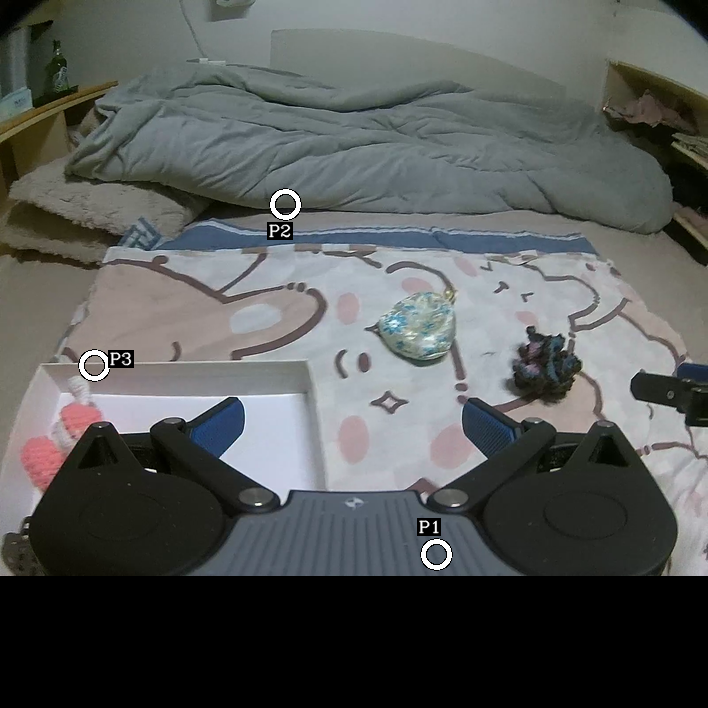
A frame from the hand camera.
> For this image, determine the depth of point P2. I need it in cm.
58.8 cm.
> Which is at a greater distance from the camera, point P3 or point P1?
Point P3.
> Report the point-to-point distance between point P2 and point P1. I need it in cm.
62.1 cm.
